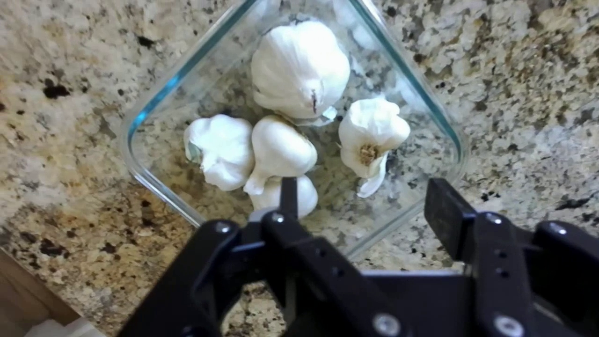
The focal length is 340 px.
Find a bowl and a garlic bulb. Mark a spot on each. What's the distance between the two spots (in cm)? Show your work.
Bowl: pixel (202, 89), depth ≈ 24.8 cm
Garlic bulb: pixel (300, 63), depth ≈ 20.0 cm
Gap across the image ≈ 7.1 cm
Depth gap = 24.8 - 20.0 = 4.8 cm
Distance = √(gap across the image² + depth gap²) = √(7.1² + 4.8²) = 8.6 cm
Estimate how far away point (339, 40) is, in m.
0.237
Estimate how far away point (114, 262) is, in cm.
30.7
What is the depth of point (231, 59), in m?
0.241
